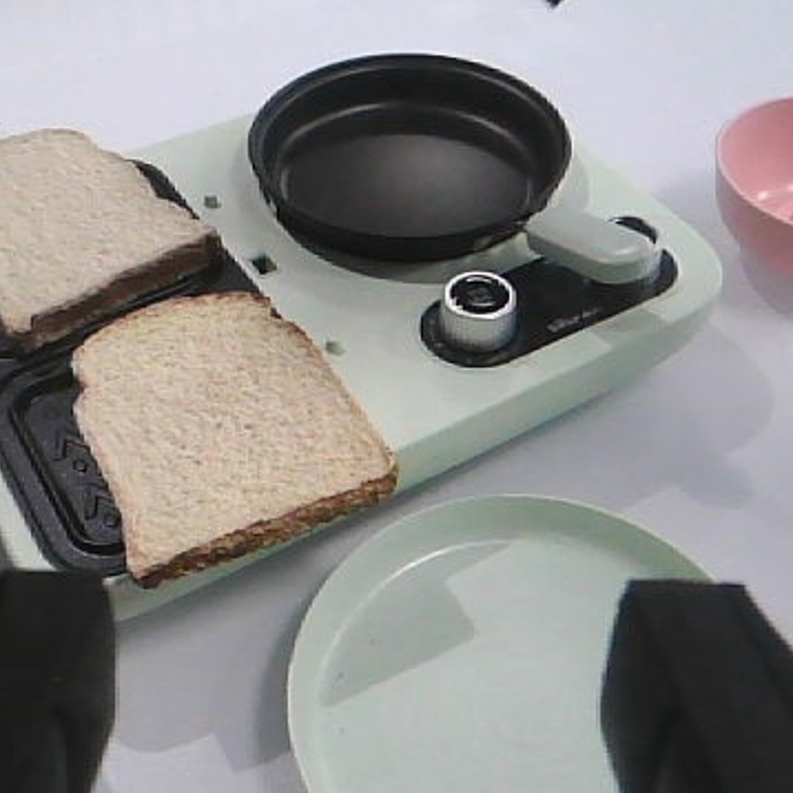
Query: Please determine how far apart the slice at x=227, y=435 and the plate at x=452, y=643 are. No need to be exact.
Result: About 12 centimetres.
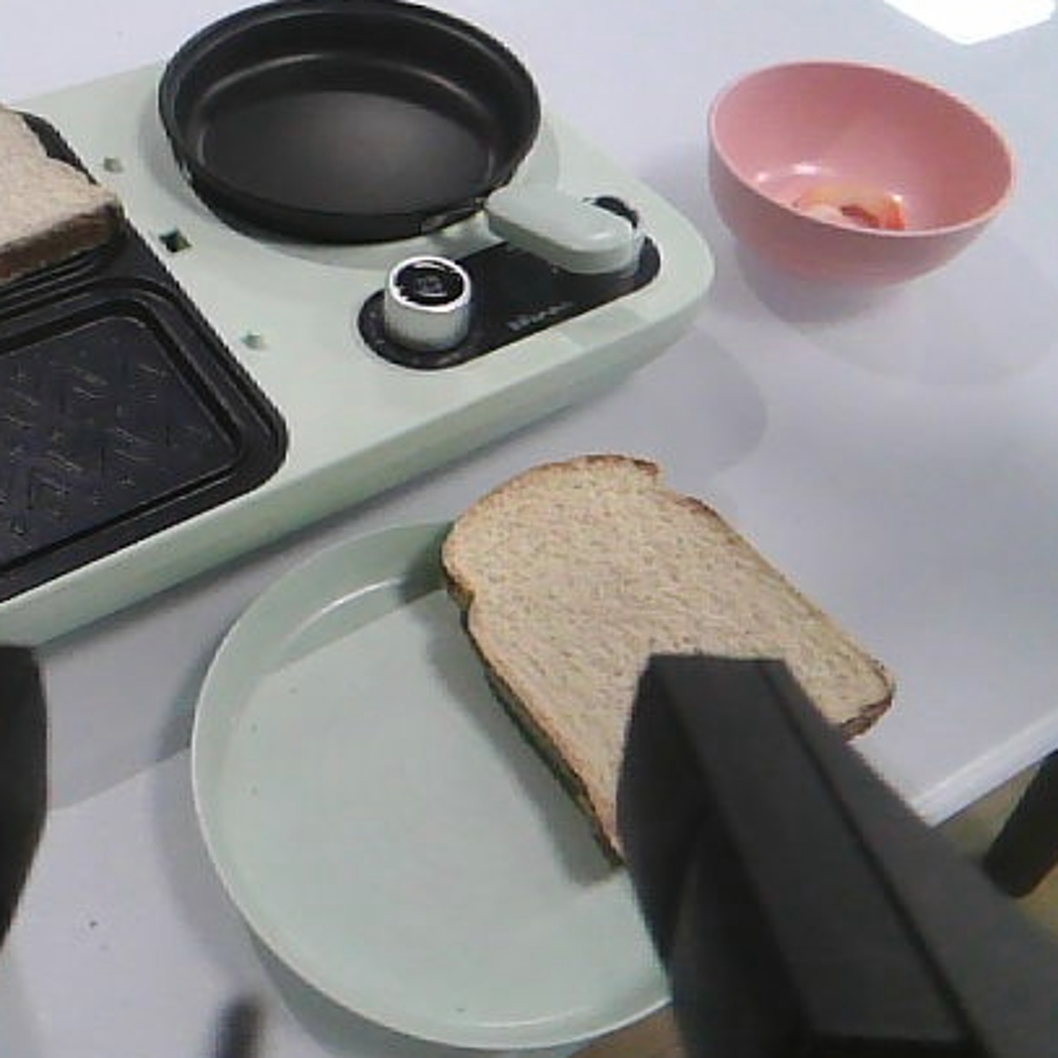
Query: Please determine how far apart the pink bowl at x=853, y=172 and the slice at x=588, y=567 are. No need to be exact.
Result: About 30 centimetres.
